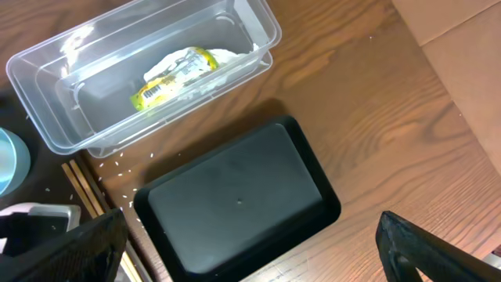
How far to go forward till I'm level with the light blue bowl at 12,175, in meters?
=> That'd be 0.209 m.
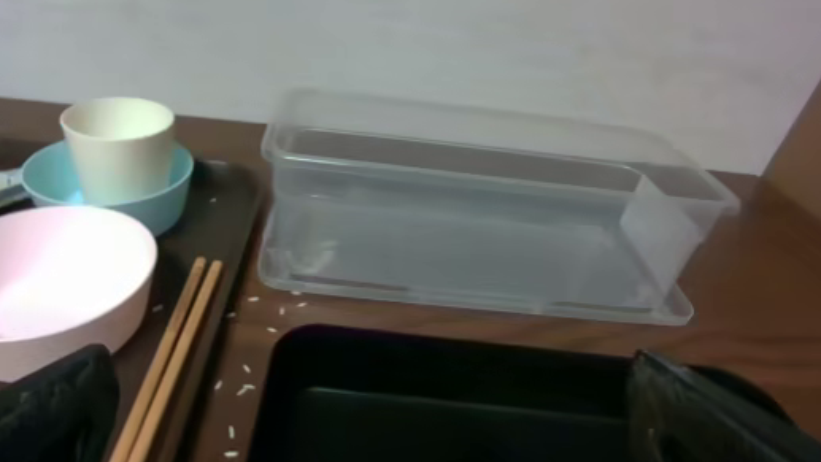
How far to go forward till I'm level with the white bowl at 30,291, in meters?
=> That'd be 0.191 m.
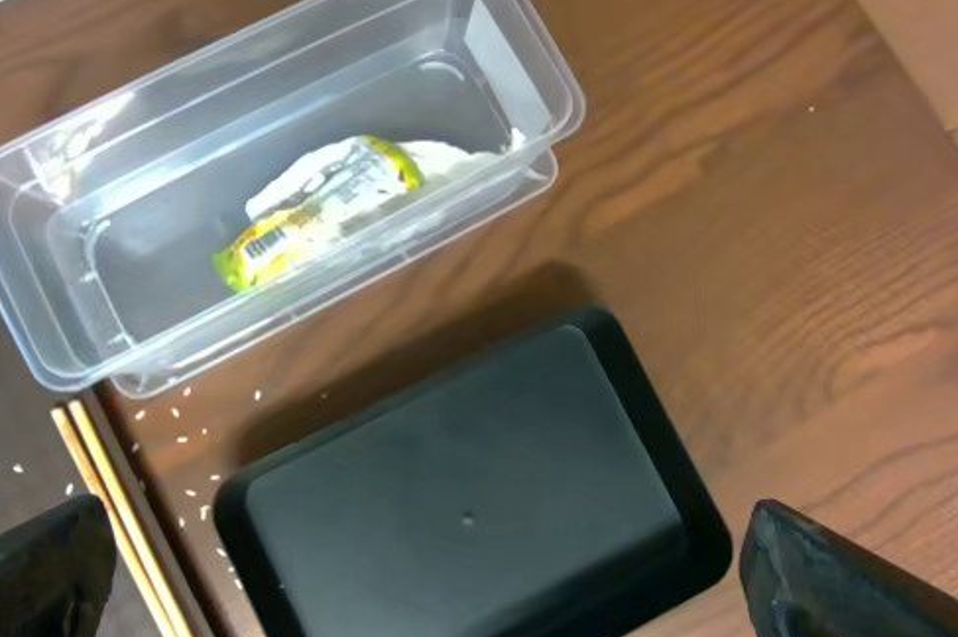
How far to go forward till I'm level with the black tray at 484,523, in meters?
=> That'd be 0.245 m.
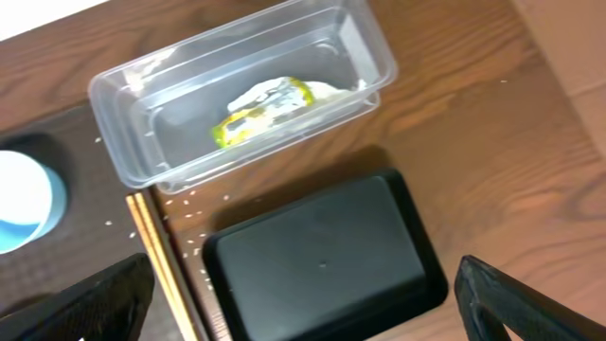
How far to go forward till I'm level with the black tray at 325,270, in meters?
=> That'd be 0.242 m.
